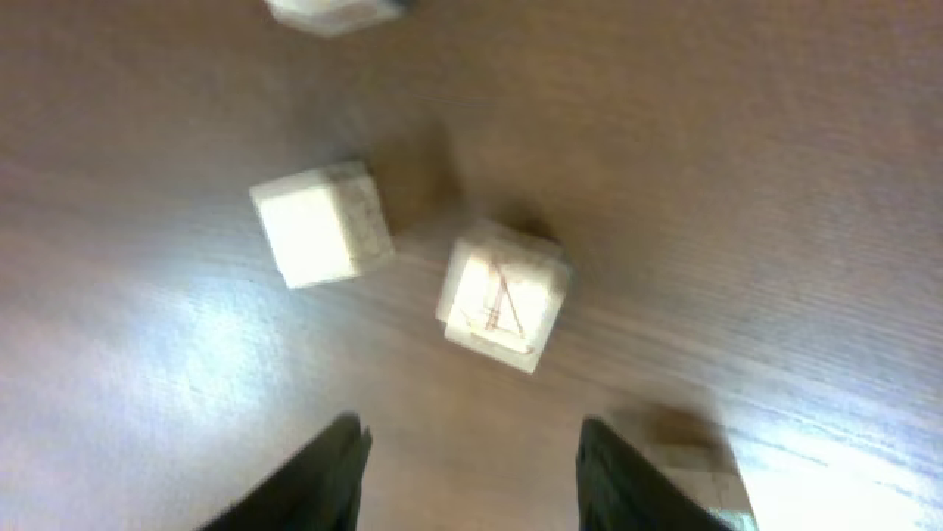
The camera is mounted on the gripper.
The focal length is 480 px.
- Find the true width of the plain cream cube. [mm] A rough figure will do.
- 39 mm
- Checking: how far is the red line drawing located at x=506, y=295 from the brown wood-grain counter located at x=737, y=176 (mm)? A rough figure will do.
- 79 mm
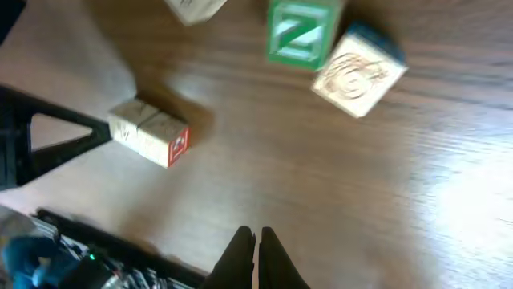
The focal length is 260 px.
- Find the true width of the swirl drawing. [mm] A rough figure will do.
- 24 mm
